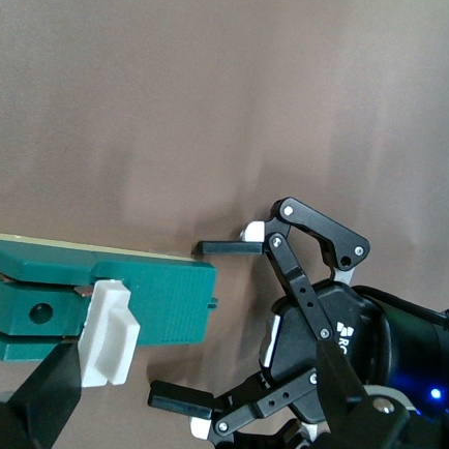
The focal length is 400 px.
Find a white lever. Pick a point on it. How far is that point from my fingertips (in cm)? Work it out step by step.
Where the fingertips would meet: pixel (199, 348), depth: about 16.4 cm
White lever: pixel (110, 329), depth: about 15.2 cm
Forward = object depth - fingertip depth = 15.2 - 16.4 = -1.2 cm
Right of the fingertips: about -3.3 cm
Down from the fingertips: about -1.1 cm
Total distance = sqrt(forward^2 + right^2 + down^2) = sqrt((-1.2)^2 + (-3.3)^2 + (-1.1)^2) = 3.7 cm
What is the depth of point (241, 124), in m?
0.254
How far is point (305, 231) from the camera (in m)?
0.241
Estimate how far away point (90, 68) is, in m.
0.204
